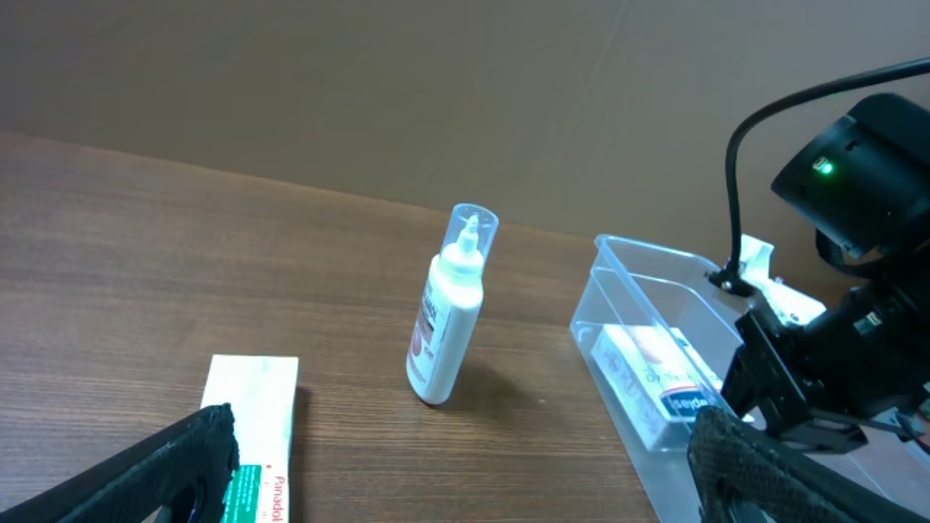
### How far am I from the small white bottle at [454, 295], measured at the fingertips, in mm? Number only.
193

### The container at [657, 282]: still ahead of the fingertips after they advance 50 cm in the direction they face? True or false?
false

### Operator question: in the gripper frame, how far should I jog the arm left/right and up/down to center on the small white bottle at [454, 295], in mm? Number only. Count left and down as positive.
[7, 72]

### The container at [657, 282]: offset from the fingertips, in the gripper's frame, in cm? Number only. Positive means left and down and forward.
[-18.8, 15.0, 33.8]

